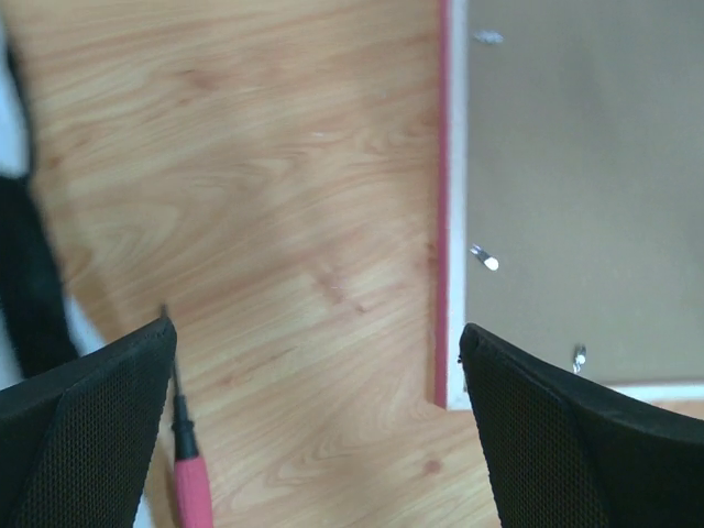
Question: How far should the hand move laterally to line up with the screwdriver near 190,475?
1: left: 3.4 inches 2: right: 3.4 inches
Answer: 1

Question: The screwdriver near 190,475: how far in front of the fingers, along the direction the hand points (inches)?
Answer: 0.6 inches.

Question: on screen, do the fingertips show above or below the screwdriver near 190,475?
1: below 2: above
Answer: 2

